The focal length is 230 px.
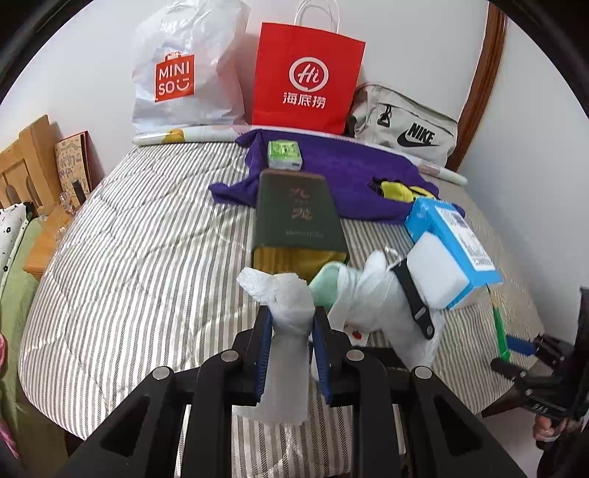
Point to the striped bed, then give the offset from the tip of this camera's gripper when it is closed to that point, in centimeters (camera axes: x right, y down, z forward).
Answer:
(147, 239), offset (-16.9, -5.3, 9.8)

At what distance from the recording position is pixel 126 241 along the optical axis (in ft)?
0.729

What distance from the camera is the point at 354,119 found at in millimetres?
479

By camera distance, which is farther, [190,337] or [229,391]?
[190,337]

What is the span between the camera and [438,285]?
20.2 cm

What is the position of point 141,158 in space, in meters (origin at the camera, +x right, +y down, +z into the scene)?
(-0.294, -0.190, 0.342)

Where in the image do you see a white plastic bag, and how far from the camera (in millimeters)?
(291, 294), 112 millimeters

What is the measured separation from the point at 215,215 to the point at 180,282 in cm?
10.3

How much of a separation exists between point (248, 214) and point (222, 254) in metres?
0.072

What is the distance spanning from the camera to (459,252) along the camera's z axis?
0.215 m

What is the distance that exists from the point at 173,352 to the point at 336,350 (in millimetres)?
146

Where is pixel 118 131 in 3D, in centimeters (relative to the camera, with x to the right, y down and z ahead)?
(-51.9, -37.3, 45.2)

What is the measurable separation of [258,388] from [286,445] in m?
0.116

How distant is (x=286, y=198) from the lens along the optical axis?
20.8 cm

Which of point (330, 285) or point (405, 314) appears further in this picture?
point (405, 314)

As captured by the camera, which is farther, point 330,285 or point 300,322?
point 330,285

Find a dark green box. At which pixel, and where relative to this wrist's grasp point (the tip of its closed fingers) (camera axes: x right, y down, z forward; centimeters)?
(298,217), offset (0.7, -6.7, 6.1)

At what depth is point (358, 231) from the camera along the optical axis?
0.294m

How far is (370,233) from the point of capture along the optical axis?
0.970 ft

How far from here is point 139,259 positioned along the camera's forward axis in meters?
0.209
